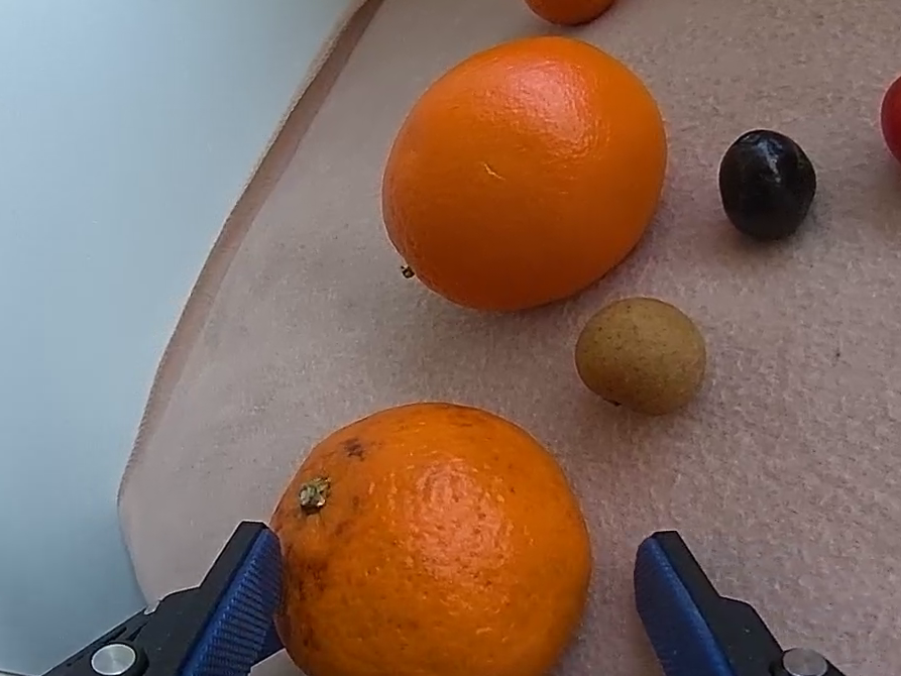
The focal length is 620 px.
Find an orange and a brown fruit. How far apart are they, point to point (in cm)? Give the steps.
Orange: at (434, 534), depth ≈ 10.6 cm
Brown fruit: at (641, 352), depth ≈ 11.9 cm
Offset in the image plane ≈ 5.2 cm
Depth offset = 11.9 - 10.6 = 1.3 cm
Distance = sqrt(offset in the image plane^2 + depth offset^2) = sqrt(5.2^2 + 1.3^2) = 5.4 cm
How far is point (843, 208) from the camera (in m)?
0.117
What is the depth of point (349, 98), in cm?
29.0
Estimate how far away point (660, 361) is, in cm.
11.8
